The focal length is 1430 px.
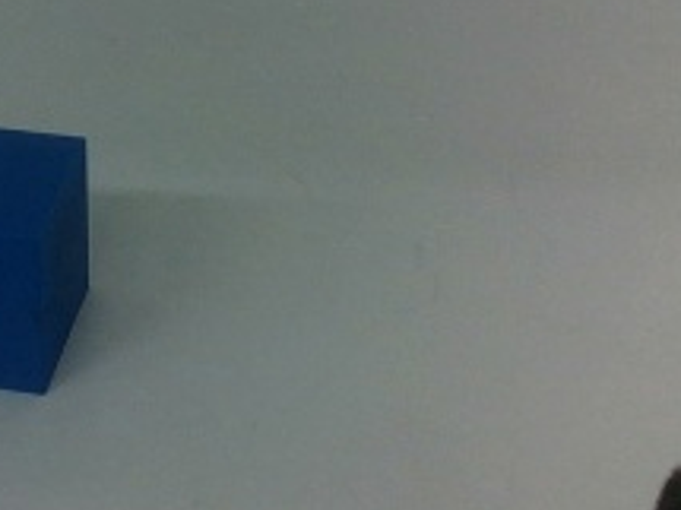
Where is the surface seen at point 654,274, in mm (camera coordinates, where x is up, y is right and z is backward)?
(-5, 95, -459)

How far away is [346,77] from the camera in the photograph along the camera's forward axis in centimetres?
54.7

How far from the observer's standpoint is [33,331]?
364mm

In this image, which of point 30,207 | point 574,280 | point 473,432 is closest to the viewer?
point 30,207

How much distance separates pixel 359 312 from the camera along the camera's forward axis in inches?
16.88

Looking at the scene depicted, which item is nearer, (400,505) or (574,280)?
(400,505)

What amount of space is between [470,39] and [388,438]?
24.0 cm

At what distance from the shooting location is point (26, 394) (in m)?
0.382

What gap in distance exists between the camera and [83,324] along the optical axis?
0.408 metres

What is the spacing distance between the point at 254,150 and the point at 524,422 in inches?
5.88

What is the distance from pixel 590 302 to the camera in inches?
17.45

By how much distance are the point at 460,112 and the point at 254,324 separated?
0.152 metres

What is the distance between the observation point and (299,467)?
0.374m

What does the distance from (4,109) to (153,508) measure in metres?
0.202

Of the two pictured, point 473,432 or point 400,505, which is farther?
point 473,432

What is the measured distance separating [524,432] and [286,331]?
0.072 meters

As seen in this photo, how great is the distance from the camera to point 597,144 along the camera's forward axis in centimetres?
52.2

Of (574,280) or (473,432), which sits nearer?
(473,432)

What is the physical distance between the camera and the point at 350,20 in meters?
0.584

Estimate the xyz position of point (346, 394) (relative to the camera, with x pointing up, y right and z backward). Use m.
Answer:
(-0.038, 0.001, -0.398)

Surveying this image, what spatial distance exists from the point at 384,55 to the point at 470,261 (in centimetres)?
13.6

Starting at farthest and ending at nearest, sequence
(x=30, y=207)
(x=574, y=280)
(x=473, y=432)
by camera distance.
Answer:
(x=574, y=280) > (x=473, y=432) > (x=30, y=207)

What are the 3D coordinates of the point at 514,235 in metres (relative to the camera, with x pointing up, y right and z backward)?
(0.006, 0.055, -0.470)
